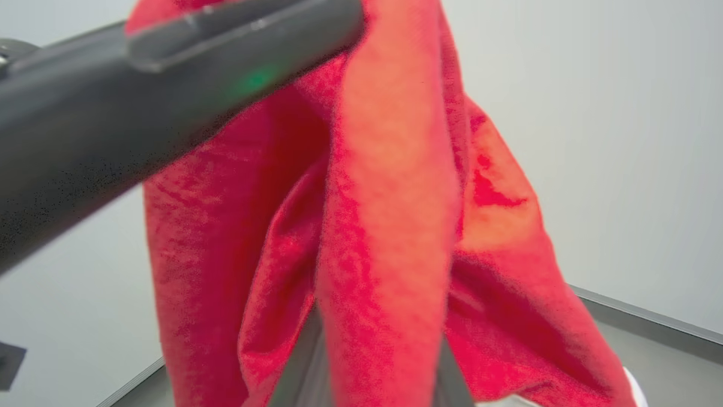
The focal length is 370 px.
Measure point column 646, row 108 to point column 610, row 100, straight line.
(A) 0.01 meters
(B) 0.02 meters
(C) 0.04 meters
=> C
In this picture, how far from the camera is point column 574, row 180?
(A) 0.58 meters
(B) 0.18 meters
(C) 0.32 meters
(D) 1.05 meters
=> A
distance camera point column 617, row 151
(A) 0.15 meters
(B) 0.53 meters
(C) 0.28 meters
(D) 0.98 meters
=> B
